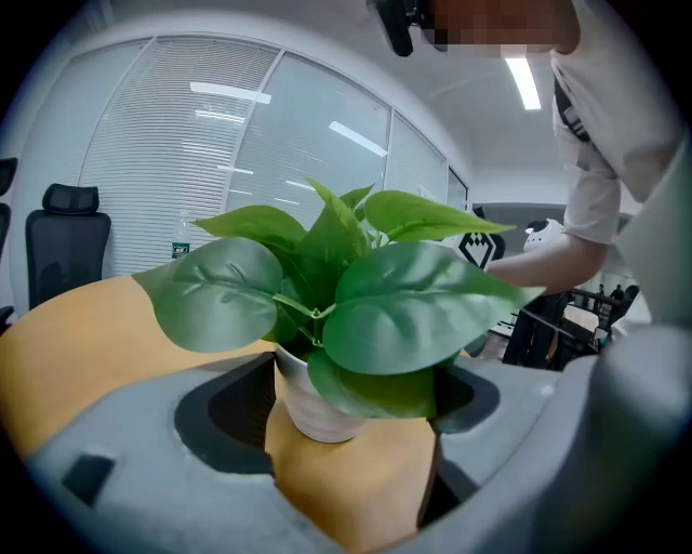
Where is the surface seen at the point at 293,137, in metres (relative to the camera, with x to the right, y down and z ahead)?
(-0.358, -0.889, 0.851)

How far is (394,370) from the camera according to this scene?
0.077 metres

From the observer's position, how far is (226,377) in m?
0.071

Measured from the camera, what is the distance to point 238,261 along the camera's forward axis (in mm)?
103

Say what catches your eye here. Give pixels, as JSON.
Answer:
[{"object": "flower pot", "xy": [316, 408]}]

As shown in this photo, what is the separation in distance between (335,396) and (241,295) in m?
0.093

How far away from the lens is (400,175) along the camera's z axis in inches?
56.03

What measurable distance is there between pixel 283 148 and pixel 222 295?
114.2 cm

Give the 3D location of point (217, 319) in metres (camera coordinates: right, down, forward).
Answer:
(-0.088, 0.031, 0.091)

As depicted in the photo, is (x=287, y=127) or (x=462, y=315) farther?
(x=287, y=127)

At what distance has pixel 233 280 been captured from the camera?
0.100 metres

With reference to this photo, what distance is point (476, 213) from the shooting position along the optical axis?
66.0cm

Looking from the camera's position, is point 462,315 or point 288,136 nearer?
point 462,315

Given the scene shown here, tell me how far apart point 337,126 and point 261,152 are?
24.90 inches

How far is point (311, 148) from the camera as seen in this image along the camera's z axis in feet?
3.057

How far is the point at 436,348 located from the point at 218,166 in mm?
1167

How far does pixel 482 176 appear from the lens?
220.3cm

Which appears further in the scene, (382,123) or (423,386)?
(382,123)
